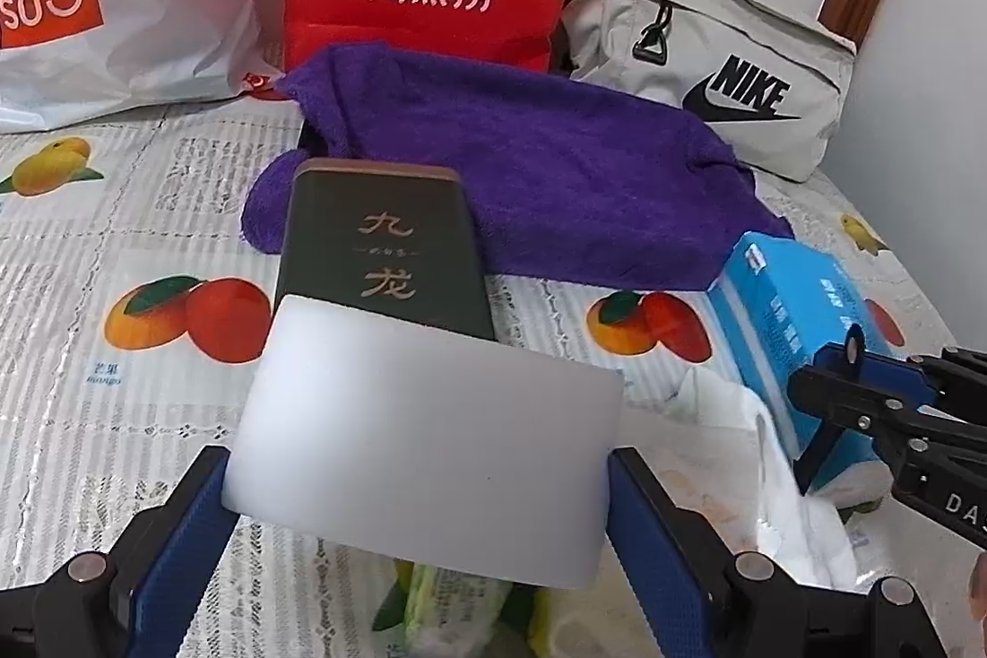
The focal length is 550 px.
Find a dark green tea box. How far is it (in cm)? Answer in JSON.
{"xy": [383, 251], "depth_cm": 20.6}
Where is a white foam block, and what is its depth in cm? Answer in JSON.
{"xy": [428, 447], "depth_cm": 10.5}
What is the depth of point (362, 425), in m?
0.106
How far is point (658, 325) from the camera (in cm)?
29.8
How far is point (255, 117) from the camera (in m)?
0.374
